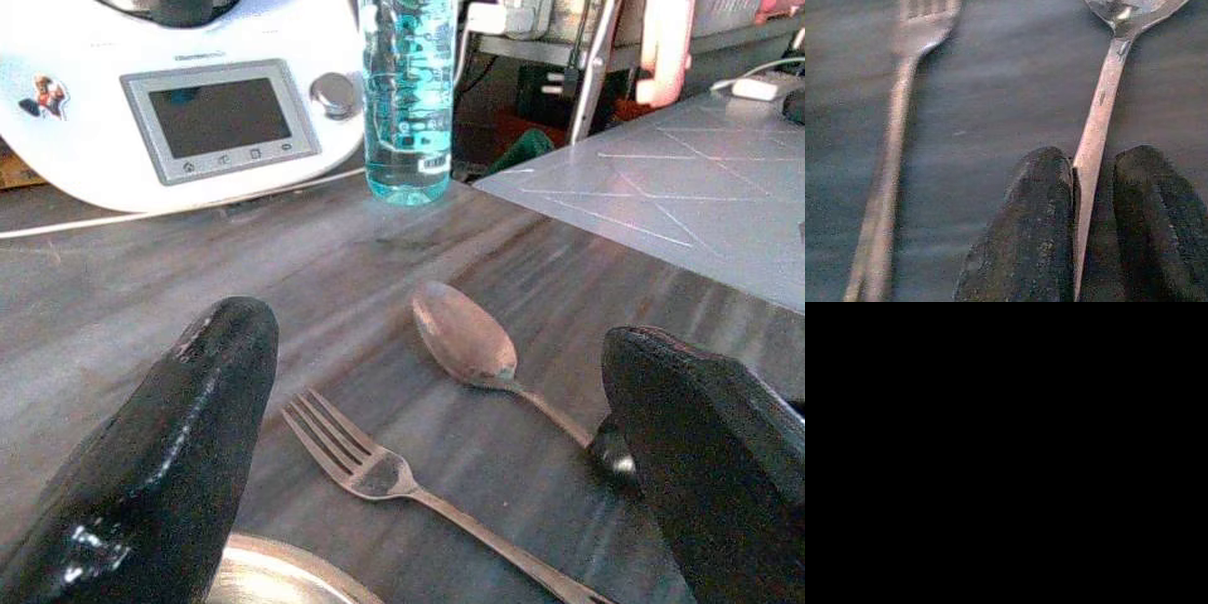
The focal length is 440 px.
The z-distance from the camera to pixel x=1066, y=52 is 12.9 centimetres.
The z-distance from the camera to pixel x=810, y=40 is 17.2 centimetres.
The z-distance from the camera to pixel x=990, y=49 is 14.1 centimetres.
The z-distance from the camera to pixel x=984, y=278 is 6.4 centimetres.
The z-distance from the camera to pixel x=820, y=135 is 14.6 centimetres.
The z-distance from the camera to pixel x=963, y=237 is 11.2 centimetres.
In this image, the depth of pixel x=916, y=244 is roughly 11.6 centimetres.
